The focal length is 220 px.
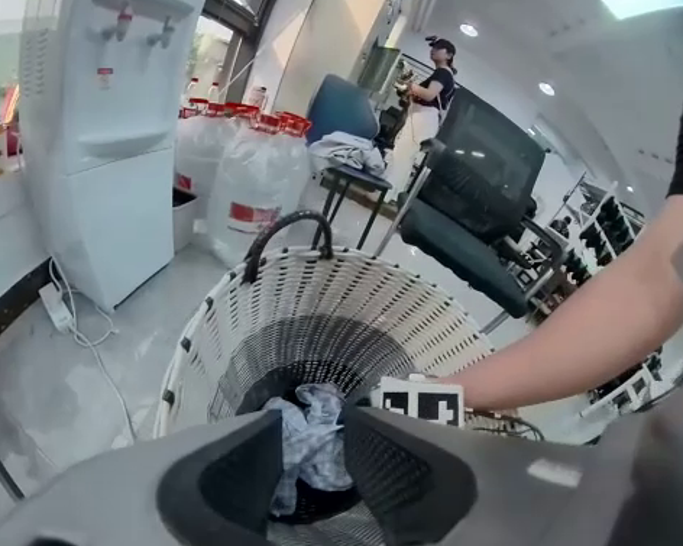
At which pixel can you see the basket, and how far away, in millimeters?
(314, 300), 349 millimeters

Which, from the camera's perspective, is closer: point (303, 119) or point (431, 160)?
point (431, 160)

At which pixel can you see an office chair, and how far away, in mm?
(488,212), 857 mm

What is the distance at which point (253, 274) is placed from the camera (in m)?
0.214

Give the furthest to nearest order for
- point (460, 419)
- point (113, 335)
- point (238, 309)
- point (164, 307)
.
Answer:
point (164, 307) → point (113, 335) → point (238, 309) → point (460, 419)

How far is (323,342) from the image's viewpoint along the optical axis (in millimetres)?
434

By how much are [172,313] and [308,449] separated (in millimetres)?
521

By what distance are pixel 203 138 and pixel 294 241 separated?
24.24 inches

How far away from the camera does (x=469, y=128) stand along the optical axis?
0.770 metres

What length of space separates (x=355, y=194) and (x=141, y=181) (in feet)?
6.542

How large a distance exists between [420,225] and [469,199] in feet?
1.470

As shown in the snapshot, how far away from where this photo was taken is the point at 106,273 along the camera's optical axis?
0.349 meters

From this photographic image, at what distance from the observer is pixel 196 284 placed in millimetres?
624

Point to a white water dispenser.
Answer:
[119, 110]

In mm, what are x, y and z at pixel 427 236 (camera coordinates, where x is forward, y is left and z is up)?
(557, -220, 94)

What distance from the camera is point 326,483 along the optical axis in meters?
0.322

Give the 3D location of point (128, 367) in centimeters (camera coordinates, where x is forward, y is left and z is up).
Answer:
(34.3, 50.8, -21.4)

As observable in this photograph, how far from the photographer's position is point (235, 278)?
19.5 centimetres

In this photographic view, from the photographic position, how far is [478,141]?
0.776m

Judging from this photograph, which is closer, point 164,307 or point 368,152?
point 164,307
